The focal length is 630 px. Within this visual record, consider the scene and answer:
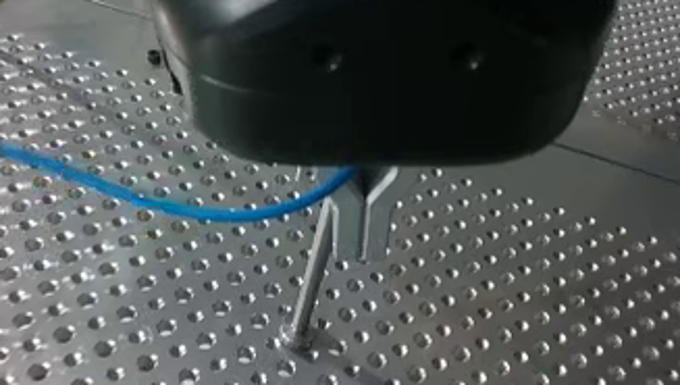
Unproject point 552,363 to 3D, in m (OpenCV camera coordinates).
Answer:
(0.108, 0.087, 0.327)

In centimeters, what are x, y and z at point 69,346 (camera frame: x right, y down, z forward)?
(-12.2, 7.0, 28.0)

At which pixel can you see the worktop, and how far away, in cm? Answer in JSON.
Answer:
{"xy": [554, 284], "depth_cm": 36.7}

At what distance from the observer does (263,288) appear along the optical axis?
0.323 m

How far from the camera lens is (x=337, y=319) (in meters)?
0.319

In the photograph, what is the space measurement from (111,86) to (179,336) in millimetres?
197

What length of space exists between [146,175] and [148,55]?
114 mm

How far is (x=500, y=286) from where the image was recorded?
1.170 ft

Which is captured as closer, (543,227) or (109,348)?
(109,348)

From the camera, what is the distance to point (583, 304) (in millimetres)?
360

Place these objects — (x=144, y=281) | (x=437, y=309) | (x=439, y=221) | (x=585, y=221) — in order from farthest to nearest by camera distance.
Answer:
1. (x=585, y=221)
2. (x=439, y=221)
3. (x=437, y=309)
4. (x=144, y=281)

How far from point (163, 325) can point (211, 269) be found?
39mm

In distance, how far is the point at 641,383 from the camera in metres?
0.329

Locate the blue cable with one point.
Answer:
[75,177]

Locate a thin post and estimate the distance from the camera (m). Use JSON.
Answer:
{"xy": [312, 279], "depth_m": 0.273}

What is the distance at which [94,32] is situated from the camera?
1.477 ft

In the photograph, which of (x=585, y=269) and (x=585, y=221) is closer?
(x=585, y=269)

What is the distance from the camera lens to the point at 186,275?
0.319 meters

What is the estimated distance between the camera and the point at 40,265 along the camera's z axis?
308mm

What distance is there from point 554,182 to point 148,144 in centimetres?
26.6
